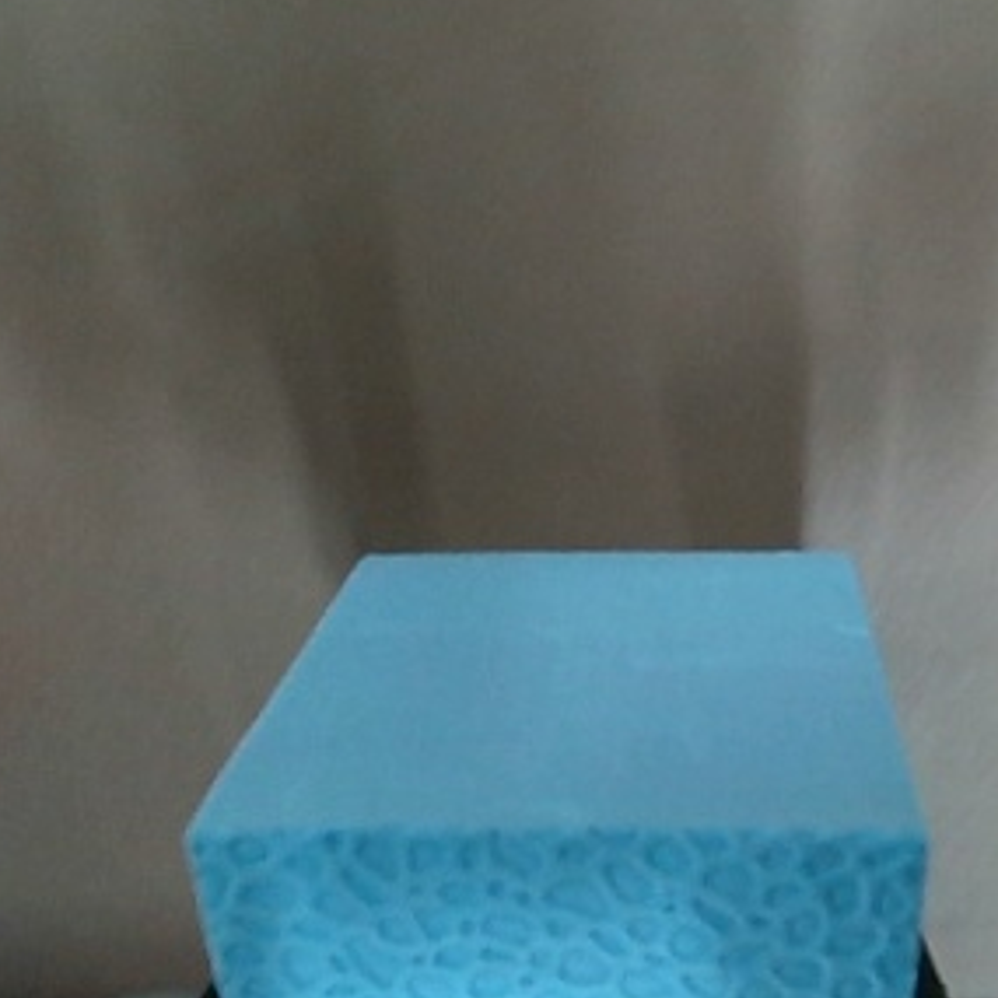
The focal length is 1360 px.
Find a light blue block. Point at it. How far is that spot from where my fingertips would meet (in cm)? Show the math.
Where the fingertips would meet: pixel (597, 976), depth: about 16.4 cm
Light blue block: pixel (558, 842), depth: about 10.8 cm
Forward = object depth - fingertip depth = 10.8 - 16.4 = -5.6 cm
Right of the fingertips: about 0.0 cm
Down from the fingertips: about -3.2 cm
Straight-line distance = sqrt(forward^2 + right^2 + down^2) = sqrt((-5.6)^2 + 0.0^2 + (-3.2)^2) = 6.4 cm
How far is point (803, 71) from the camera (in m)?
0.166
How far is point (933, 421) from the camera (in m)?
0.184
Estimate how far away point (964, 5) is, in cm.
16.2
